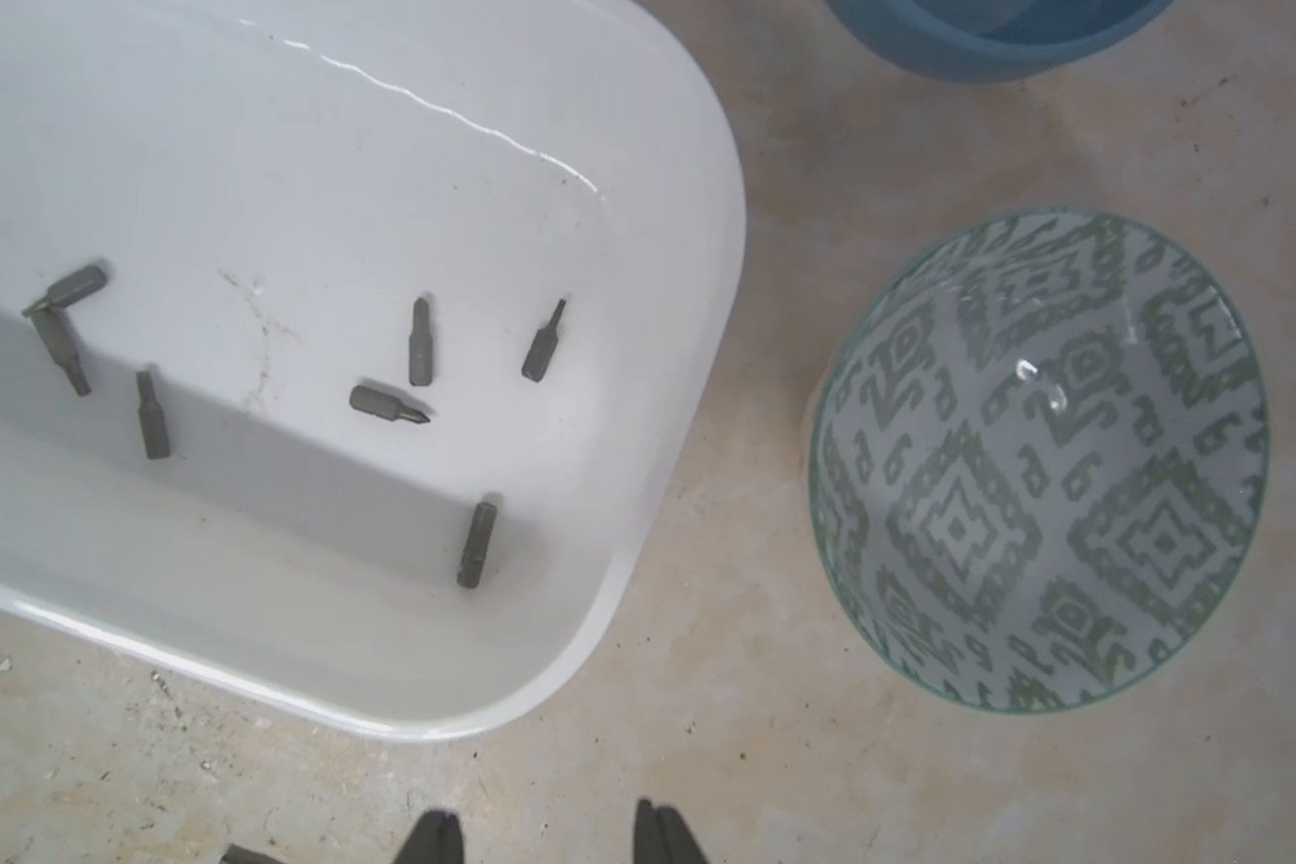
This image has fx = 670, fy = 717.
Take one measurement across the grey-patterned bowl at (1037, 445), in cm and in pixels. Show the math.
Real span ≈ 11.8 cm
Opposite edges: (1038, 212), (1038, 710)
Apparent span = 710 − 212 = 498 px
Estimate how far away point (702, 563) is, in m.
0.221
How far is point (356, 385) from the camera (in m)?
0.204
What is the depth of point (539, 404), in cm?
21.2
